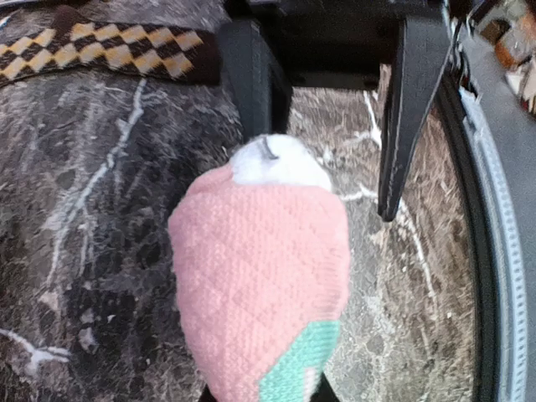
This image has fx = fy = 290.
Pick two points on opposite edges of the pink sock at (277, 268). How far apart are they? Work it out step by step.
Physical span ≈ 4.3 cm
Opposite edges: (176, 275), (349, 264)
Apparent span = √((349 − 176)² + (275 − 264)²) = 173 px
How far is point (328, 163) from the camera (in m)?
0.23
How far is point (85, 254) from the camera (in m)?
0.16
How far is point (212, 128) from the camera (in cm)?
21.8
